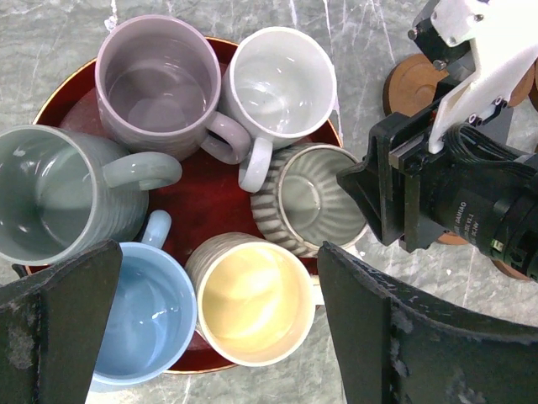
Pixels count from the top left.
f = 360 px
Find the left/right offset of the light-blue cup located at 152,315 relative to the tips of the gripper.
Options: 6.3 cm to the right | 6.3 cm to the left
6.3 cm to the left
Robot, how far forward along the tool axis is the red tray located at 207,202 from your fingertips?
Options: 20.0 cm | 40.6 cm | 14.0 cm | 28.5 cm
14.0 cm
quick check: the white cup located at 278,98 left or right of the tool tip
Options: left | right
right
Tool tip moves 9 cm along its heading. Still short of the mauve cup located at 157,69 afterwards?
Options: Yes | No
Yes
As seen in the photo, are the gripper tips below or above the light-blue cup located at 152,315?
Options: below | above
above
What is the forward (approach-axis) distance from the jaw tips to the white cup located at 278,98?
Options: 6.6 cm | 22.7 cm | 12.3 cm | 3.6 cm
22.7 cm
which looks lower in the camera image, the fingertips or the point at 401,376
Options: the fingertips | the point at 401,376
the point at 401,376
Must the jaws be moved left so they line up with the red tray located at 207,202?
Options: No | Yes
Yes
